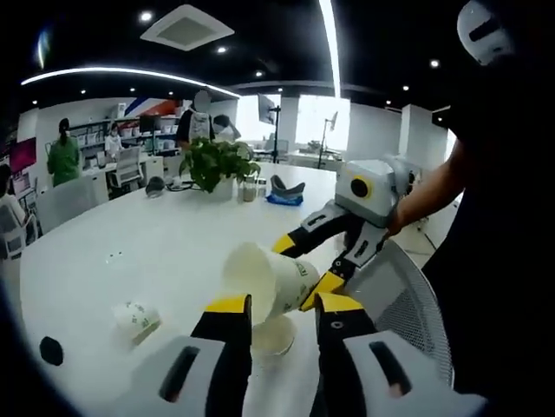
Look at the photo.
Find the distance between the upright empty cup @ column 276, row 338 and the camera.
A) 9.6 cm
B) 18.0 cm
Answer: B
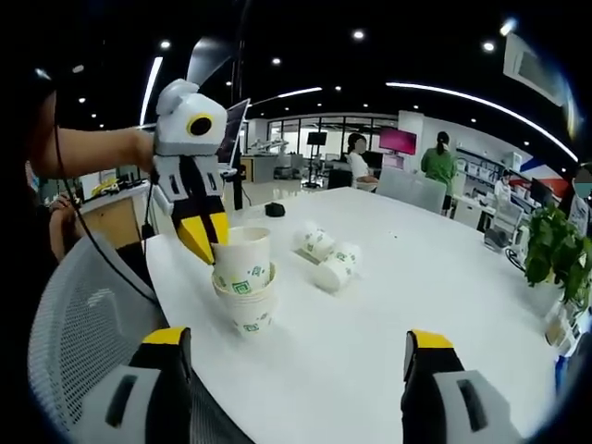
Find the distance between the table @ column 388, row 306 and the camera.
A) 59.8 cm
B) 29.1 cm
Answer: B
